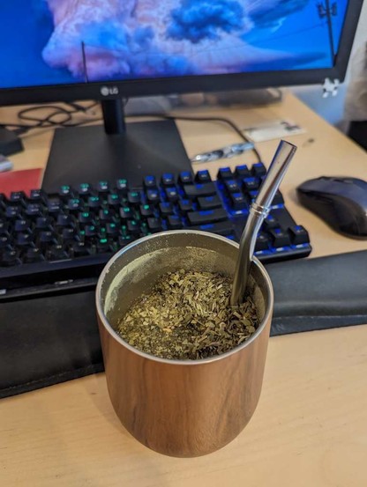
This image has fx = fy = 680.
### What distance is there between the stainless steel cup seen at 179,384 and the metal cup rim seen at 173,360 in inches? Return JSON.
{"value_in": 0.5}

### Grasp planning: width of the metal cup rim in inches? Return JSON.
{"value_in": 3.3}

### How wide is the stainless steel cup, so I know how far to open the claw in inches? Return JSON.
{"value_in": 3.2}

